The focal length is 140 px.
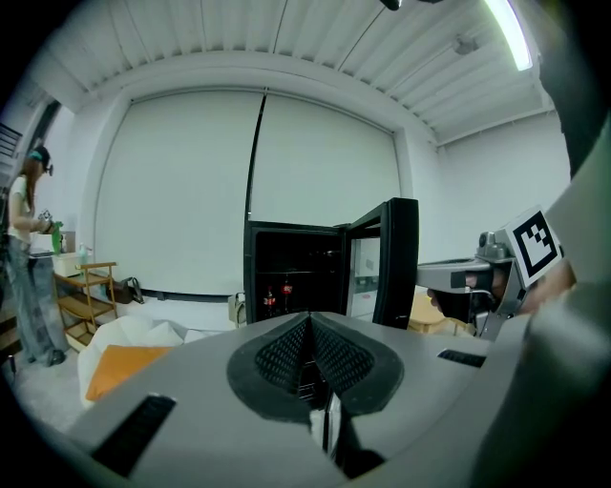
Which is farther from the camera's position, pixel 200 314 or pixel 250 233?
pixel 200 314

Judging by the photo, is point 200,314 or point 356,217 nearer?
point 200,314

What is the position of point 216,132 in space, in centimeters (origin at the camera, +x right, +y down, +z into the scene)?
(-80.7, -99.2, 96.6)

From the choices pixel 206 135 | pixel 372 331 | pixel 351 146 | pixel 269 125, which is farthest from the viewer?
pixel 351 146

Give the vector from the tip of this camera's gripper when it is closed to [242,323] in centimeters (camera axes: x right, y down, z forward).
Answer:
(-46.2, 51.9, 78.6)

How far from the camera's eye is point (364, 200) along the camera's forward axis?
4.750ft

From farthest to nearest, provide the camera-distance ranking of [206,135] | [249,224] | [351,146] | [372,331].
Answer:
1. [351,146]
2. [206,135]
3. [249,224]
4. [372,331]

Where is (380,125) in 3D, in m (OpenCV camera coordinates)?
(0.989, -1.597, 1.501)

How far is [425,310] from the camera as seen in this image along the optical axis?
93.5cm

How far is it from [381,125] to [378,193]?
3.422 ft

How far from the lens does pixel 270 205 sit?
1.19m

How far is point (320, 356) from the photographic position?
0.09 m

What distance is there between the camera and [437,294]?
0.16 meters

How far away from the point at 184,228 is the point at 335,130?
5.785 feet

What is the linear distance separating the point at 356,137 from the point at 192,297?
7.785 ft

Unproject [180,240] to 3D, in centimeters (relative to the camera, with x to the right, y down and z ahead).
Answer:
(-102.3, -2.0, 95.1)

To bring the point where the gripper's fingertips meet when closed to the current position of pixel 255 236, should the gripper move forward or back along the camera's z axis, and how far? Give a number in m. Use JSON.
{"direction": "forward", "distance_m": 0.317}

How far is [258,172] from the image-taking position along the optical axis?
114.3 cm

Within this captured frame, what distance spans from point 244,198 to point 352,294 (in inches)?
41.96

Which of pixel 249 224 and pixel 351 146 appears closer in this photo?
pixel 249 224

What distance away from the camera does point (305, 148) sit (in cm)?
124.8

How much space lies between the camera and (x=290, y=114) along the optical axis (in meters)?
1.18

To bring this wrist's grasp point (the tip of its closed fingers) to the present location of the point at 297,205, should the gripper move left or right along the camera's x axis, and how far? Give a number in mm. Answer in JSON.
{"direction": "left", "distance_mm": 94}

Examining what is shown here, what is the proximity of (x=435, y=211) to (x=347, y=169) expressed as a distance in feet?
4.76

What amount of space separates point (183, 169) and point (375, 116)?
2200mm

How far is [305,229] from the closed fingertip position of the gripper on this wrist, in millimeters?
361

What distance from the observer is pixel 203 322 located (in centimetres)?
88.5
